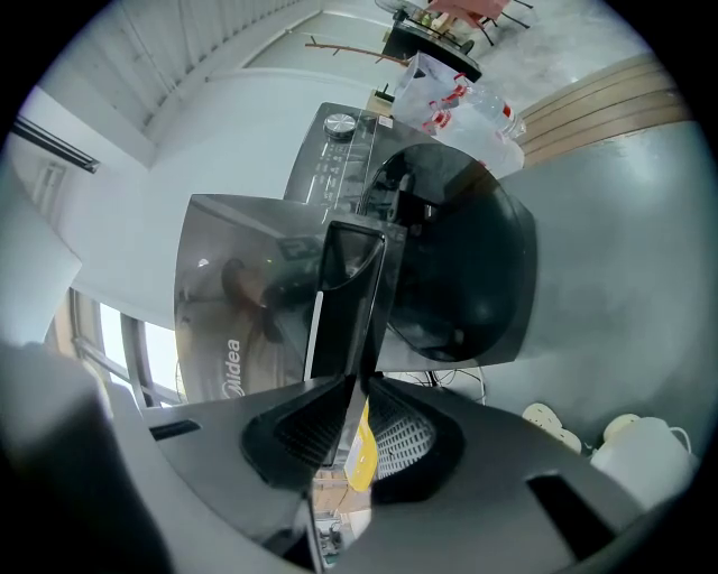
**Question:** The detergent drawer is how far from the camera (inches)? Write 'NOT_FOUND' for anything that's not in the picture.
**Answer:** 4.2in

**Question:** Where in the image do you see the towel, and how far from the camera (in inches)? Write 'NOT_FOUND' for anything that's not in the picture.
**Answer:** NOT_FOUND

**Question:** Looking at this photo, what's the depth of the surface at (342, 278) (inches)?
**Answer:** 4.2in

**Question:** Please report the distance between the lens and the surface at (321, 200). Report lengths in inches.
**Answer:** 11.3in

